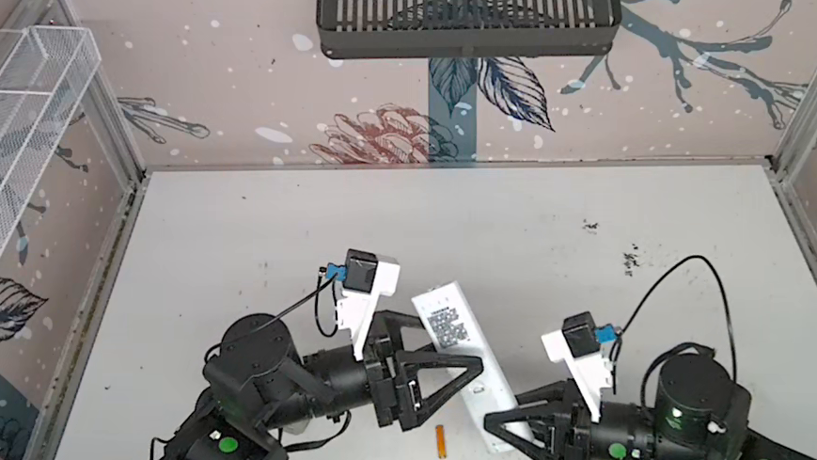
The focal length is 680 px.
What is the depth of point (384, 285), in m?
0.608
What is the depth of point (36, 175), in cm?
81.3
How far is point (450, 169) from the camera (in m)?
1.292
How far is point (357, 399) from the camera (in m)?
0.612
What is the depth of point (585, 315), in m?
0.639
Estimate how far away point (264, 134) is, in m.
1.255
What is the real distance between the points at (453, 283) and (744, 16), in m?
0.734
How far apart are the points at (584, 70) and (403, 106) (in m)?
0.318
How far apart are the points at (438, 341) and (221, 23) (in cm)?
69.7
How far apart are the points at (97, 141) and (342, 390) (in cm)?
83.6
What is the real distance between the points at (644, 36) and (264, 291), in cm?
73.4
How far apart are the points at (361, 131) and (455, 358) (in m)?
0.726
